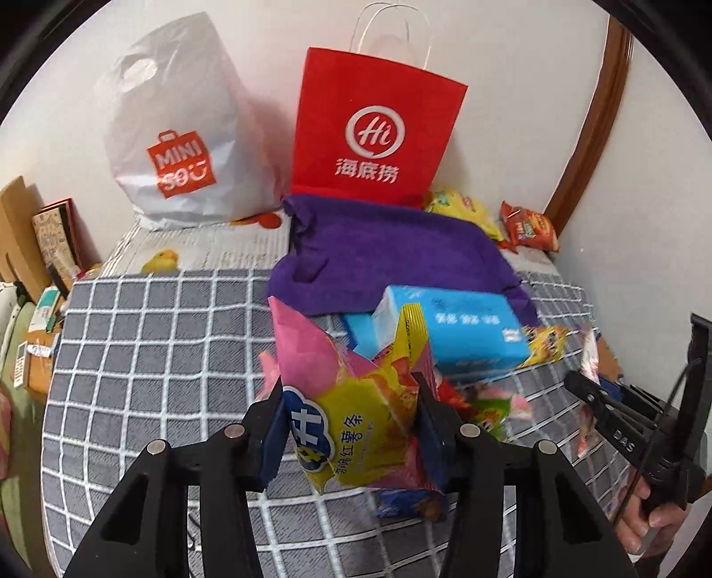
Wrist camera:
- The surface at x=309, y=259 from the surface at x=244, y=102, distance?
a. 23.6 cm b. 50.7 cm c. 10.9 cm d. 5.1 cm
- a
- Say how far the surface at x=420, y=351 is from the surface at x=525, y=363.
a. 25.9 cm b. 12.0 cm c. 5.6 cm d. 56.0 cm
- a
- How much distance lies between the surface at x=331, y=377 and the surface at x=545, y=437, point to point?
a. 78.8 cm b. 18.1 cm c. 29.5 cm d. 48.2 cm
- c
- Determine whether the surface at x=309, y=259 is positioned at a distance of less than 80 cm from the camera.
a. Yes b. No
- a
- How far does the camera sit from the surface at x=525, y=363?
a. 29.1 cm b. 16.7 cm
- a
